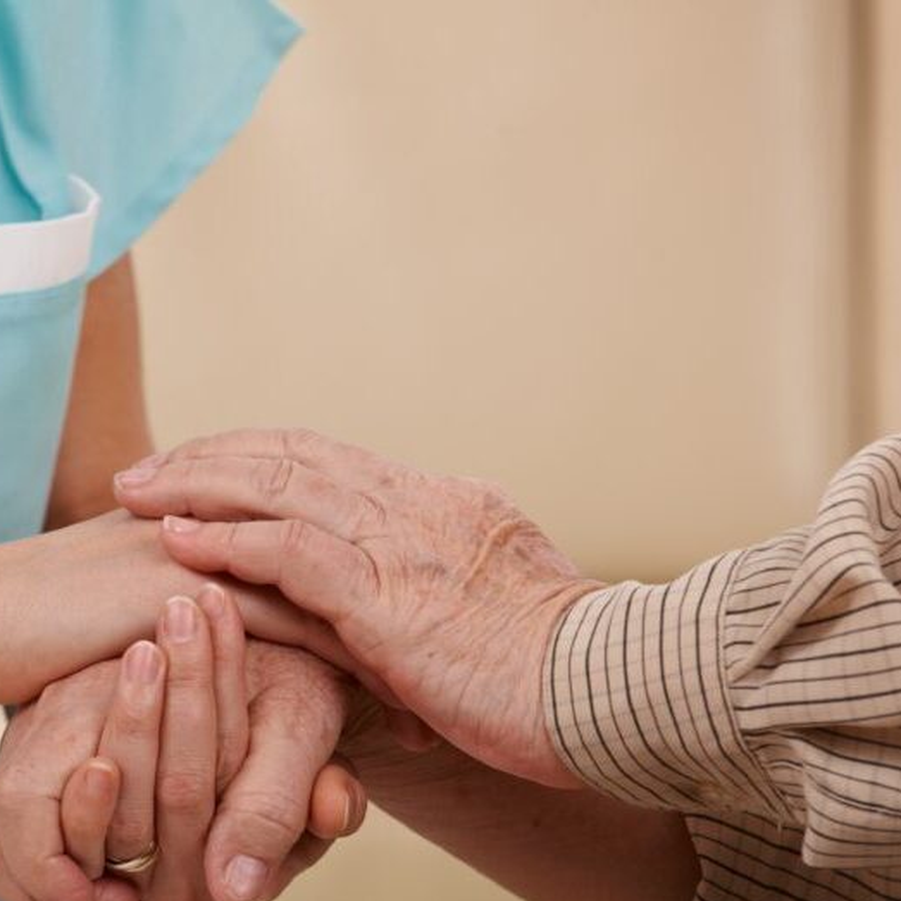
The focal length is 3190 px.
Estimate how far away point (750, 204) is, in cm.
181.1
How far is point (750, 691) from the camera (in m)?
1.137
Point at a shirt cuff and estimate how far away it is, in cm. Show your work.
Pixel: (652, 696)
Edges: (614, 586), (693, 807)
Span in pixels = √((693 - 614)² + (807 - 586)²) = 235 px
True span ≈ 8.6 cm
Distance from the camera = focal length · true span / span in pixels = 3190 · 8.6 / 235 = 116.7 cm
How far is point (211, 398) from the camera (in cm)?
181.2
